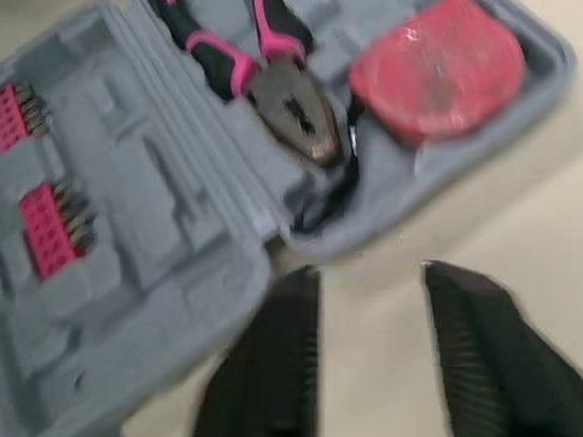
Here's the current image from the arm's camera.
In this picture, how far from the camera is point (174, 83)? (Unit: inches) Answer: 9.0
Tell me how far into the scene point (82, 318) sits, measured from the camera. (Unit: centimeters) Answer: 19.1
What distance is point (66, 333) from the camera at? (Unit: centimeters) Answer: 19.3
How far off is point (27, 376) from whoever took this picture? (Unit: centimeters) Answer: 19.0
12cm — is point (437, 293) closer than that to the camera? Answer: yes
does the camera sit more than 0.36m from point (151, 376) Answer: no
